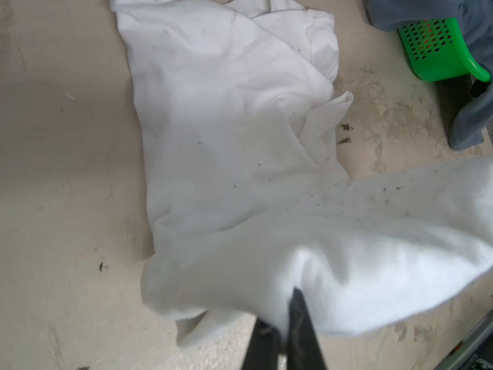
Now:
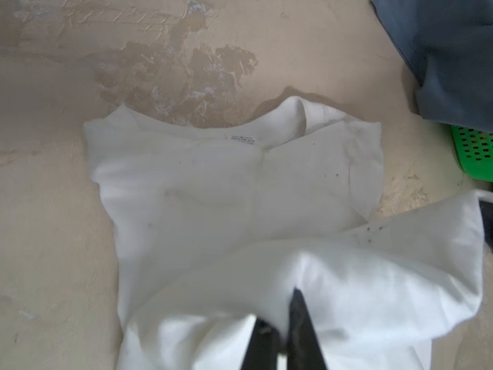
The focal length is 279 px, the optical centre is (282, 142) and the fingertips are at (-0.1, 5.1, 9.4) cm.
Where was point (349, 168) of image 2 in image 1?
[310, 43]
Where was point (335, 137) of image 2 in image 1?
[295, 18]
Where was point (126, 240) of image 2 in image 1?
[137, 59]
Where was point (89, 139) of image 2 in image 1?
out of view
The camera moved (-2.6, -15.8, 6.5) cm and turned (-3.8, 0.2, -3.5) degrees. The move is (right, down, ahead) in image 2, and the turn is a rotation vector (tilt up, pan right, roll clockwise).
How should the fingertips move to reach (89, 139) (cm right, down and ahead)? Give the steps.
Match in image 1: out of view, so can't triangulate
Estimated depth ≈ 18.9 cm
Right of the camera = (x − centre x) × depth ÷ focal length = (89 − 282) × 18.9 ÷ 279 = -13.1 cm
Down from the camera = (y − centre y) × depth ÷ focal length = (139 − 142) × 18.9 ÷ 279 = -0.2 cm
Offset = (right, down, depth) − fingertips = (-13.1, -0.2, 18.9) − (-0.1, 5.1, 9.4) = (-13.0, -5.3, 9.5) cm
Between the fingers? no
